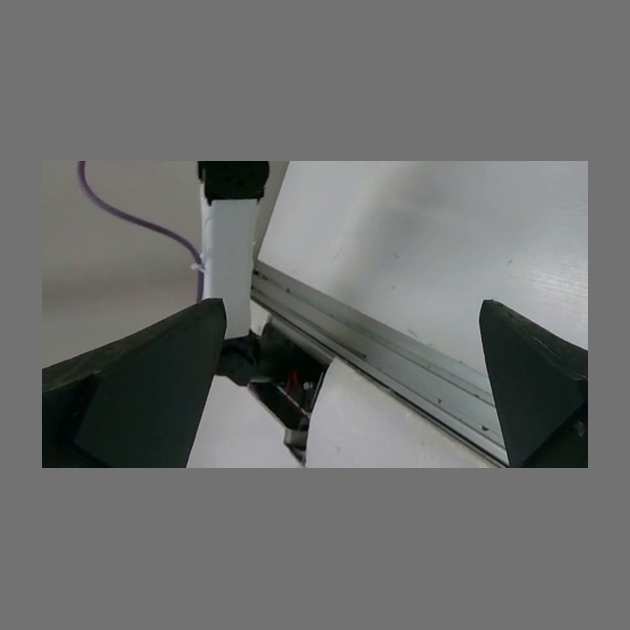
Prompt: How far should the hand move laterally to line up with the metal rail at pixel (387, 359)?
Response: 27 mm right.

